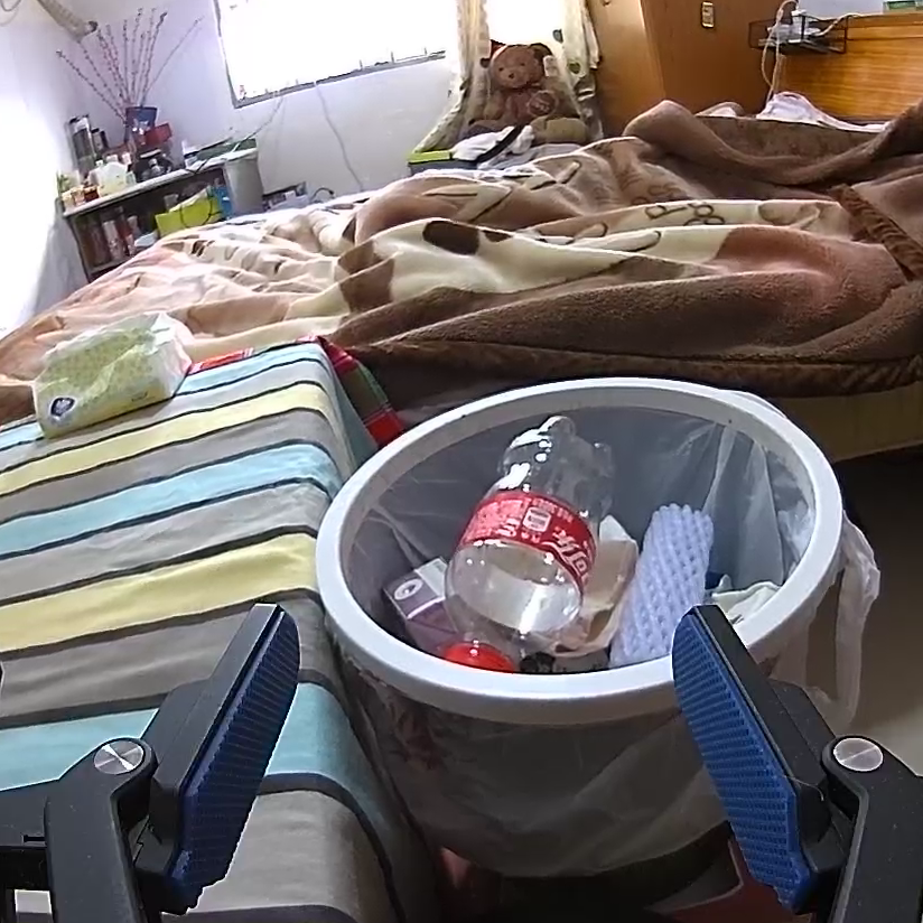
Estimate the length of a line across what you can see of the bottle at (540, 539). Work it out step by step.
Real size ≈ 5.5 cm
Endpoints: (476, 509), (591, 564)
Apparent size = √((591 − 476)² + (564 − 509)²) = 127 px
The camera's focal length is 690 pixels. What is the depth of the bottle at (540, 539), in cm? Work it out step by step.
Distance = focal length × real size ÷ apparent size = 690 × 5.5 ÷ 127 = 29.9 cm
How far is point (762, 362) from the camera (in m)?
0.627
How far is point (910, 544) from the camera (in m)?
0.900
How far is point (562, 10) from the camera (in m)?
2.323
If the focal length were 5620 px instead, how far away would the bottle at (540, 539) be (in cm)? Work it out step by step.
Distance = focal length × real size ÷ apparent size = 5620 × 5.5 ÷ 127 = 243.4 cm
